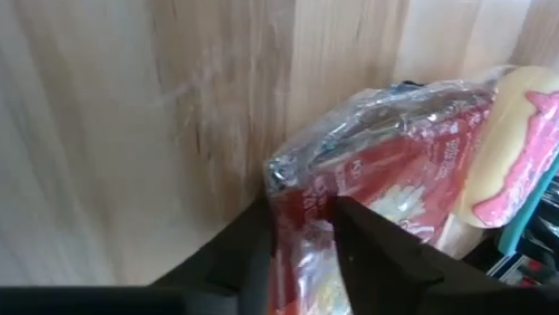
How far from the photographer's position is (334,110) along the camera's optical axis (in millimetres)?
105

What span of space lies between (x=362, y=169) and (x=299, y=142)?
2.0cm

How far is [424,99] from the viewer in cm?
11.2

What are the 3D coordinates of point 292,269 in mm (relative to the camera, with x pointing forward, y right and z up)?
(105, 4, -32)

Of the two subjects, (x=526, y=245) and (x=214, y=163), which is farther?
(x=526, y=245)

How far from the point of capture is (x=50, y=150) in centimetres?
6.4

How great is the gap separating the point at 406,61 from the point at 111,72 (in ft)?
0.305

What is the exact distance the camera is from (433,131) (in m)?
0.114

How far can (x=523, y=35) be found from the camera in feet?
0.557

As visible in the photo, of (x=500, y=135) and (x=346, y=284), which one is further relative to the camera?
(x=500, y=135)

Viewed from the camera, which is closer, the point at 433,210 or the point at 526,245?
the point at 433,210

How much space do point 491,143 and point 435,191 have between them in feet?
0.134

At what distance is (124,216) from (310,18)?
0.063 m

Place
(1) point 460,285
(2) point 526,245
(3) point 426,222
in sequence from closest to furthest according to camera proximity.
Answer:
(1) point 460,285
(3) point 426,222
(2) point 526,245

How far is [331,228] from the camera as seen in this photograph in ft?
0.350

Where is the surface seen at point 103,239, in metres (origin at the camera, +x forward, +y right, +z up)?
(0.080, -0.039, -0.018)

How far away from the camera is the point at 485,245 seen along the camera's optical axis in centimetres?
31.0

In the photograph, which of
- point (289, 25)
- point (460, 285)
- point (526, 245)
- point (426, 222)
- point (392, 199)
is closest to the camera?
point (460, 285)

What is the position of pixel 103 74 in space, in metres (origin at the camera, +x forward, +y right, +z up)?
(0.064, -0.032, 0.015)

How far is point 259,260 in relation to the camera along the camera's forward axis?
0.253ft

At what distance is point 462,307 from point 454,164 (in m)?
0.095

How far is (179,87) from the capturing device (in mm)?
74

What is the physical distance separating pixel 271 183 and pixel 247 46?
0.036 metres
